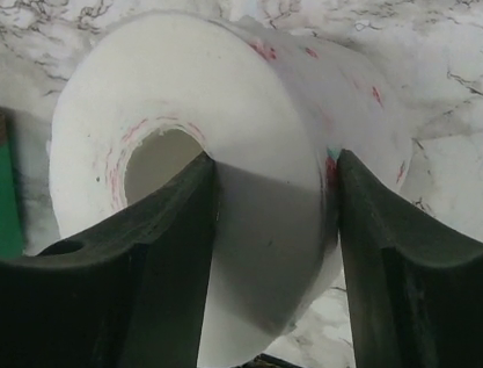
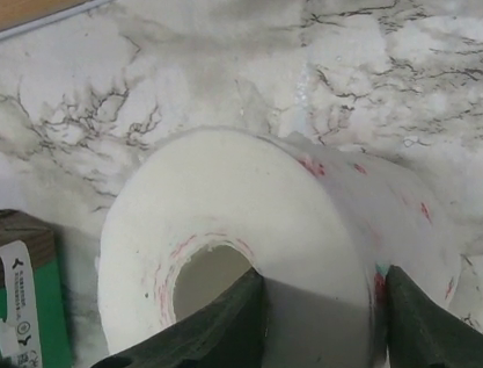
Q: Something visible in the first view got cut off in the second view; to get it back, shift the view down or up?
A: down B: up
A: A
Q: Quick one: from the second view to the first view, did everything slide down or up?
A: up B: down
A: A
